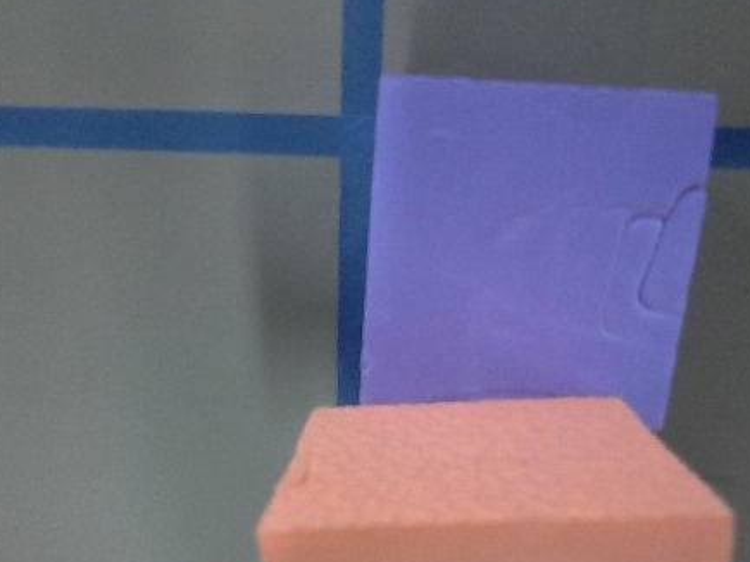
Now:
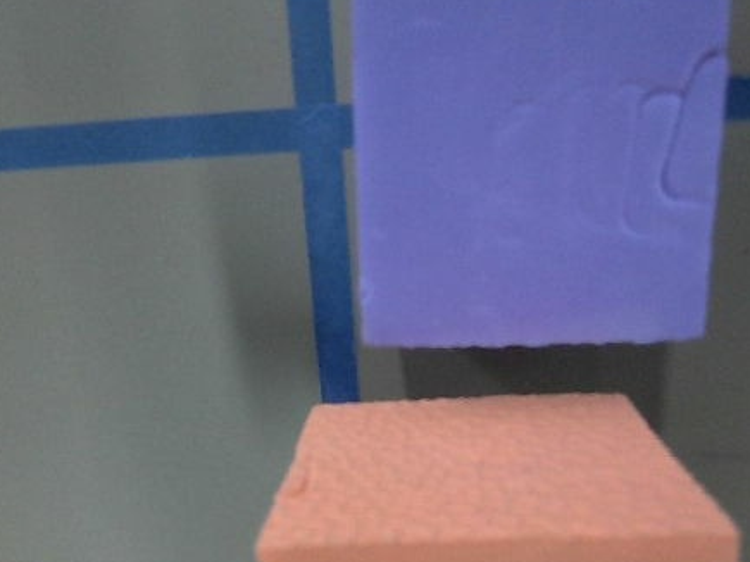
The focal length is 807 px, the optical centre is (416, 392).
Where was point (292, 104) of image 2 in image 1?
[337, 112]
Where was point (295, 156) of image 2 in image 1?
[336, 160]
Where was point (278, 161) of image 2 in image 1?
[319, 164]
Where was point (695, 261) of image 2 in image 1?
moved
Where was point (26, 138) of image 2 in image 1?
[79, 119]
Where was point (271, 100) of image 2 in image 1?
[318, 107]
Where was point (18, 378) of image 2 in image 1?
[47, 346]
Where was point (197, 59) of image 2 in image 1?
[251, 60]
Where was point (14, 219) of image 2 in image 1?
[59, 194]
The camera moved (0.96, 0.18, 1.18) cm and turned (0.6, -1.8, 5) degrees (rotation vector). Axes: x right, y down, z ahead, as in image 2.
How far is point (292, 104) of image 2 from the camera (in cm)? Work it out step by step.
In image 1: (337, 112)
Lens distortion: small
Without the rotation = (337, 112) rotated by (-0.6, 1.8, -5) degrees = (339, 129)
Parallax in x = 339 - 292 = 47 px
Pixels from centre = 339 - 416 = -77 px
Depth = (focal length * move right - pixels from centre * move ahead) / parallax = (807 * 0.96 - (-77) * 1.18) / 47 = (774.72 - (-90.86)) / 47 = 865.58 / 47 = 18.4 cm
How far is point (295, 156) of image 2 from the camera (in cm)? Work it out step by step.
In image 1: (336, 160)
Lens distortion: small
Without the rotation = (336, 160) rotated by (-0.6, 1.8, -5) degrees = (342, 176)
Parallax in x = 342 - 295 = 47 px
Pixels from centre = 342 - 416 = -74 px
Depth = (focal length * move right - pixels from centre * move ahead) / parallax = (807 * 0.96 - (-74) * 1.18) / 47 = (774.72 - (-87.32)) / 47 = 862.04 / 47 = 18.3 cm
